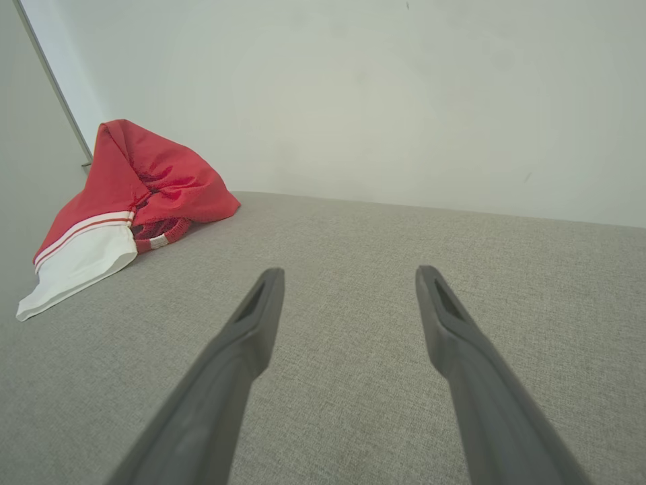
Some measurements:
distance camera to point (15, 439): 241 millimetres
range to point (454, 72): 491 millimetres
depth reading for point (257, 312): 92 millimetres
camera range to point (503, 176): 506 millimetres
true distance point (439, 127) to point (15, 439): 612 millimetres
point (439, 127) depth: 536 millimetres
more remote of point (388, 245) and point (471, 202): point (471, 202)
